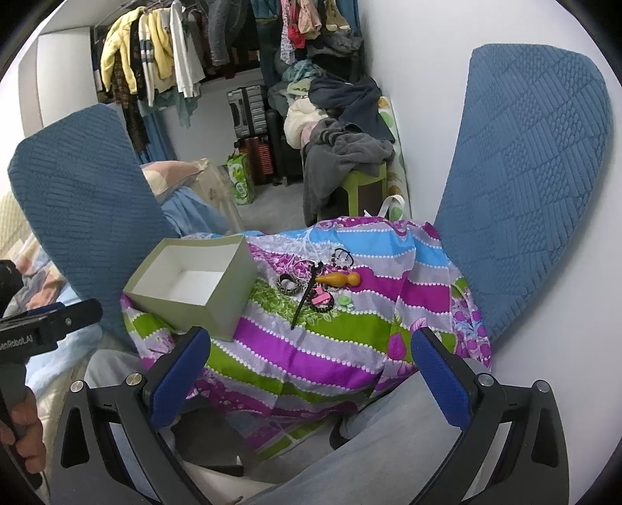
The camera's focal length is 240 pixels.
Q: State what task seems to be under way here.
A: Small accessories on a striped cloth seem to be getting sorted, perhaps into an open box.
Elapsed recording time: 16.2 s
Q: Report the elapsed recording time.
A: 16.2 s
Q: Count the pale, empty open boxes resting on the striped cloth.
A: Just one
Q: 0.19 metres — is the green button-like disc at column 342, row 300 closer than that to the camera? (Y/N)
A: N.
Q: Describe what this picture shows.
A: A gripper with two blue-padded jaws faces a colourful striped cloth holding a pale open box and a cluster of small items, with clothes and suitcases in the room behind.
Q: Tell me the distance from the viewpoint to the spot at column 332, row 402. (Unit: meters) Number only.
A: 0.402
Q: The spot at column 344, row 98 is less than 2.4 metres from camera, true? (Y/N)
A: Y.
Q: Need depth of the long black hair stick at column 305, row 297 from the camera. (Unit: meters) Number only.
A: 0.449
